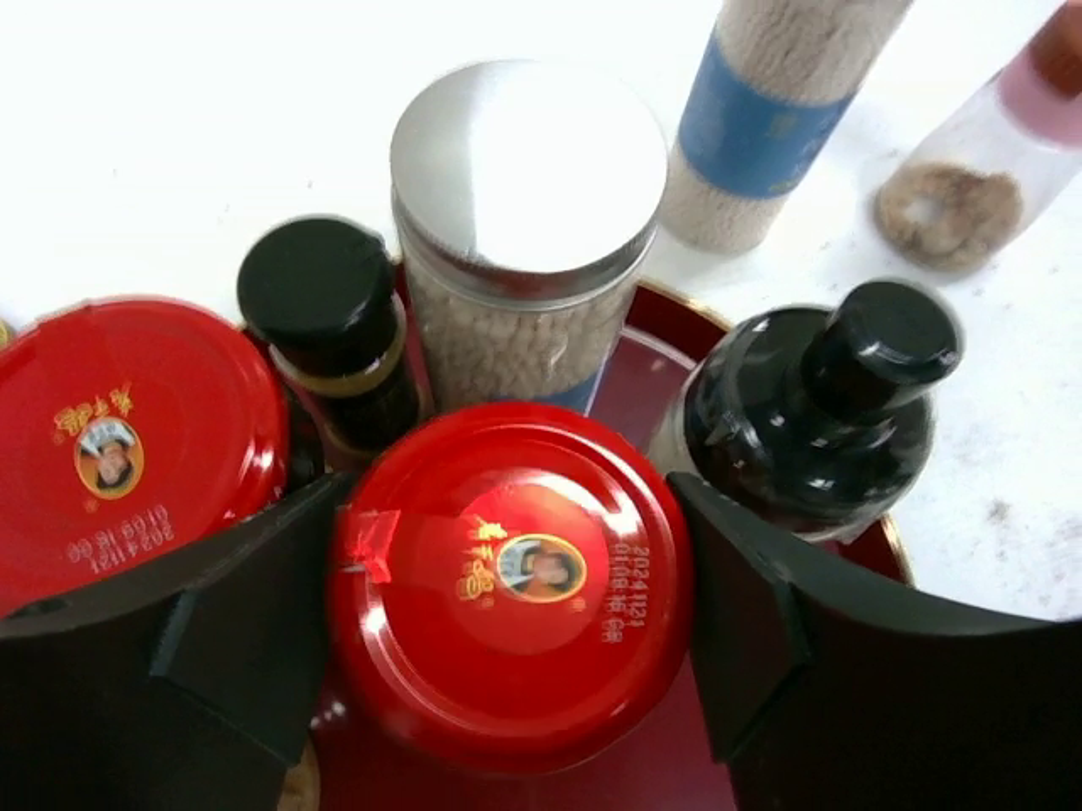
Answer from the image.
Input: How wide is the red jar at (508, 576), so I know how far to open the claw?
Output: 6.3 cm.
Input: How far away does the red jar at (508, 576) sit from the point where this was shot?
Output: 11.4 cm.
